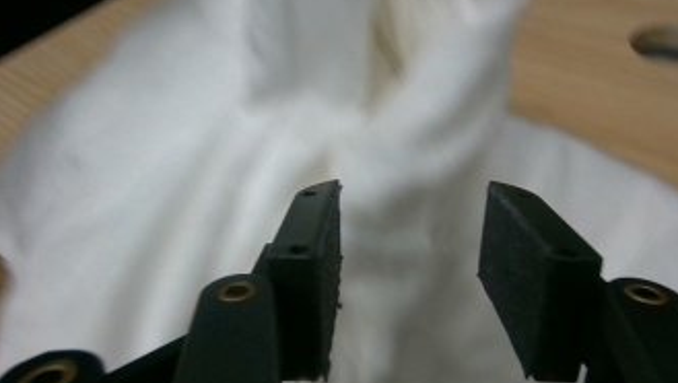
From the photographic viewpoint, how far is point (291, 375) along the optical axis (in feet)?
0.26

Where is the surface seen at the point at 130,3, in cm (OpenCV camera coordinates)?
(-23.1, -21.1, 51.7)

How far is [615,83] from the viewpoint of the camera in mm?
281

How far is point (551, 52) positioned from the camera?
0.32 m

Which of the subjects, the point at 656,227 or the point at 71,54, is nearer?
the point at 656,227

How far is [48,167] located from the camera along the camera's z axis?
1.067 feet

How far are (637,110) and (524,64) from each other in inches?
3.22

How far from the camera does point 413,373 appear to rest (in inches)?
6.94

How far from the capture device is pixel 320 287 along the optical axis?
76mm

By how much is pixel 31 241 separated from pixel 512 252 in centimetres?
29.4

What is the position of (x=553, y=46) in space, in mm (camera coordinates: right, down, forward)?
(157, -107, 319)

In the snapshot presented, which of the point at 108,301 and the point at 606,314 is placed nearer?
the point at 606,314

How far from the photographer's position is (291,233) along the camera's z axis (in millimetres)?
84

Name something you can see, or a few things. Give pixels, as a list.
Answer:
- cloth (242,159)

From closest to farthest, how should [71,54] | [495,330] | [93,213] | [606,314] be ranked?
1. [606,314]
2. [495,330]
3. [93,213]
4. [71,54]

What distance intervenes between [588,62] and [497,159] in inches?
4.80

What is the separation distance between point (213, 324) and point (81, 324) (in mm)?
206

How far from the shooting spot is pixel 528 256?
0.08 metres
